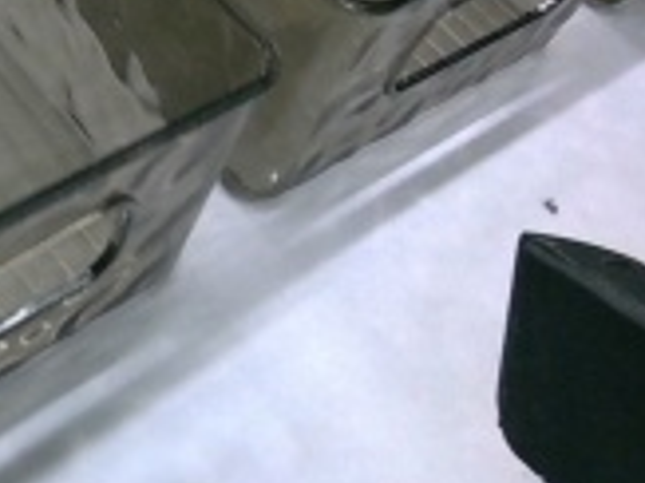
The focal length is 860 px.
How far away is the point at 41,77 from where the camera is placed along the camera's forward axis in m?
0.229

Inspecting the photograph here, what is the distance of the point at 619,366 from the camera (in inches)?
3.49

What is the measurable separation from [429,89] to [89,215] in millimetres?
140

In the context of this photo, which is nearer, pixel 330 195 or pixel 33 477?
pixel 33 477

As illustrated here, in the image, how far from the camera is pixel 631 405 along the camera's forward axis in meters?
0.088

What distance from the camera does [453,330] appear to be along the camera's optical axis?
0.803 feet

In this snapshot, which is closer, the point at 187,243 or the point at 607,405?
the point at 607,405

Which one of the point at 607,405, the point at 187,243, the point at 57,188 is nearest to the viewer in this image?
the point at 607,405

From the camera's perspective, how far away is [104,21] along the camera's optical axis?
0.642 ft

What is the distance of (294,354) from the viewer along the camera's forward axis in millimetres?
222

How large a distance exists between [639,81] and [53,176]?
0.713ft

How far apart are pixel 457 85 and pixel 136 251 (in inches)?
5.36

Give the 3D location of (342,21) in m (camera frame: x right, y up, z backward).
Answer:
(0.003, 0.046, -0.184)

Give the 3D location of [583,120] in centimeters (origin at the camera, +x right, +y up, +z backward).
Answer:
(8.5, 4.1, -31.2)

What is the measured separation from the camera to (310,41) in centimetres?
19.1

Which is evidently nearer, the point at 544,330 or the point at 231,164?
the point at 544,330

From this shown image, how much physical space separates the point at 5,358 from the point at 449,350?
0.119 metres

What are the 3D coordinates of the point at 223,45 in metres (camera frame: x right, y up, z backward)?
(-0.020, 0.039, -0.171)

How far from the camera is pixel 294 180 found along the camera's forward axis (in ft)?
0.792

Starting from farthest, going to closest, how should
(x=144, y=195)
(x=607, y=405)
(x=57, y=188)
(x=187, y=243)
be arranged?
(x=187, y=243), (x=144, y=195), (x=57, y=188), (x=607, y=405)

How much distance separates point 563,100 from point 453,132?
5.0cm

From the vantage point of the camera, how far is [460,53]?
0.257 meters

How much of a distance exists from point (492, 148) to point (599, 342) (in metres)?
0.204
